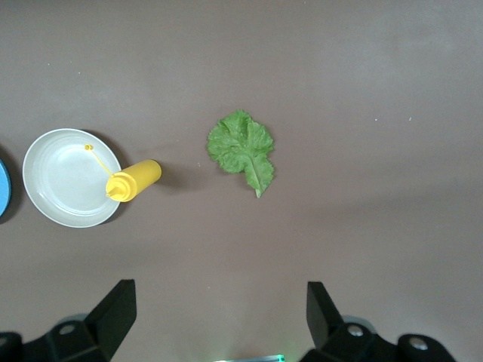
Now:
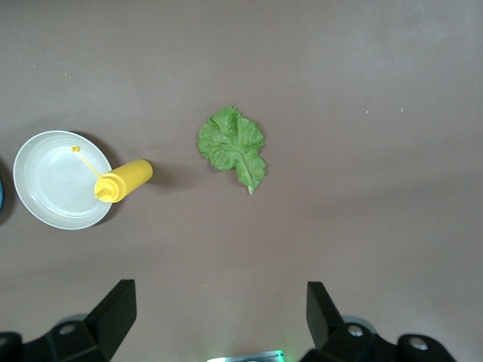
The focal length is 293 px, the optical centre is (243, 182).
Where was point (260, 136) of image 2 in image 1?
[270, 141]
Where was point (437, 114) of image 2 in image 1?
[444, 124]
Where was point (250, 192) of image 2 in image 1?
[258, 196]
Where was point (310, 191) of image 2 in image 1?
[317, 197]
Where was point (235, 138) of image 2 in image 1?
[245, 141]
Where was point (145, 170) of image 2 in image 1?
[154, 171]
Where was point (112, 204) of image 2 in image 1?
[120, 203]
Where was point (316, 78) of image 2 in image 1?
[327, 85]
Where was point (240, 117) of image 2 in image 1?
[250, 121]
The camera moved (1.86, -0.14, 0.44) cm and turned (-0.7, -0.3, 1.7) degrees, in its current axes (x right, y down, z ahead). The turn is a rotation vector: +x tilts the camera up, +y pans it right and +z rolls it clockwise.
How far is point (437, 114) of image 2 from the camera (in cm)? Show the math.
In image 1: (444, 124)
Lens distortion: small
With the camera's turn undone = (444, 124) rotated by (0.7, 0.3, -1.7) degrees = (445, 114)
Parallax in x = 445 - 437 = 8 px, too small to triangulate
Depth by eye ~ 54.8 cm
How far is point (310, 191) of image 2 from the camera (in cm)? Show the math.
In image 1: (317, 197)
Lens distortion: small
With the camera's turn undone = (317, 197) rotated by (0.7, 0.3, -1.7) degrees = (319, 191)
Parallax in x = 319 - 310 = 9 px, too small to triangulate
Depth by eye ~ 58.7 cm
